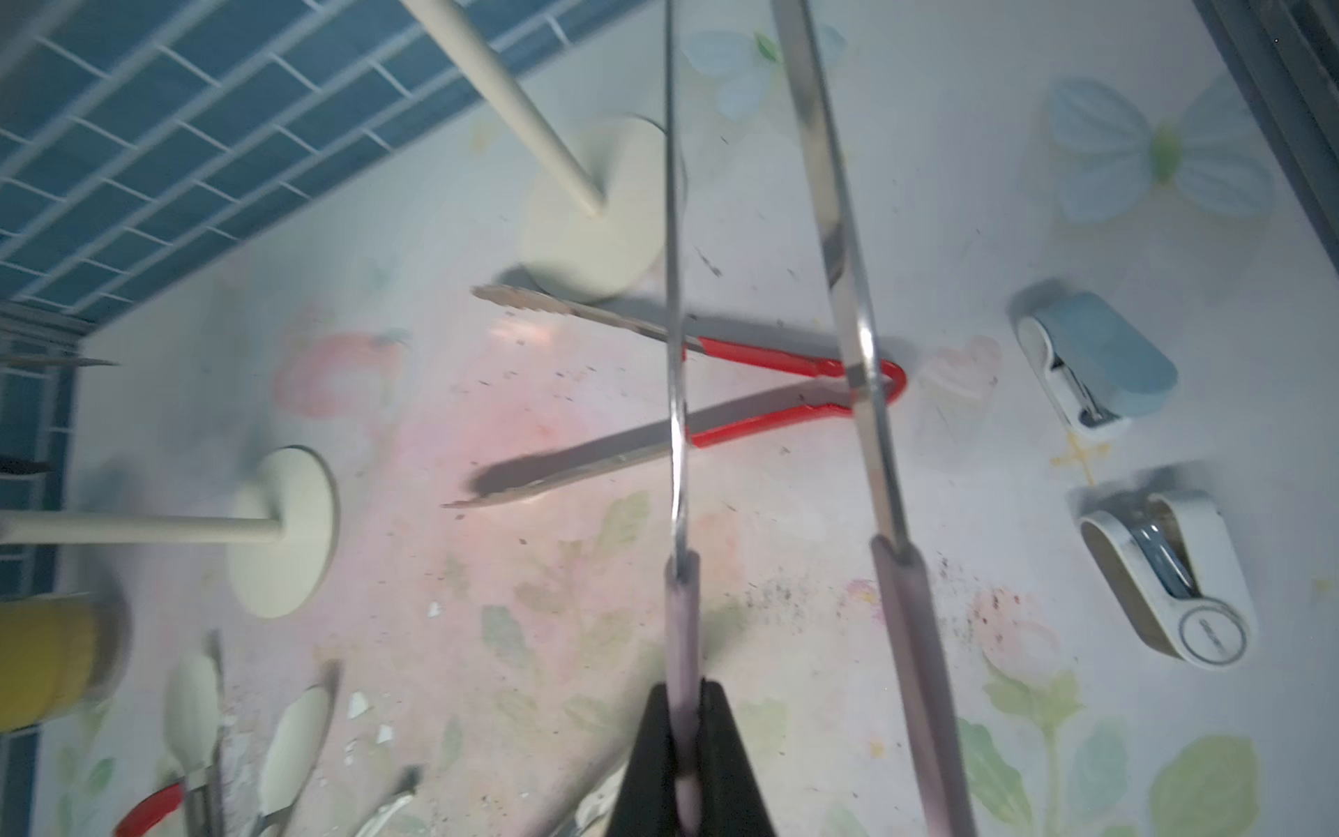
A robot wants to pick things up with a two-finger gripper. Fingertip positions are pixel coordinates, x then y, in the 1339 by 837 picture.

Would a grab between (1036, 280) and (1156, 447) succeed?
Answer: Yes

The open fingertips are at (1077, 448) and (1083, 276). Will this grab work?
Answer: Yes

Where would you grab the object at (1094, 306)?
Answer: [[1015, 375], [1167, 347]]

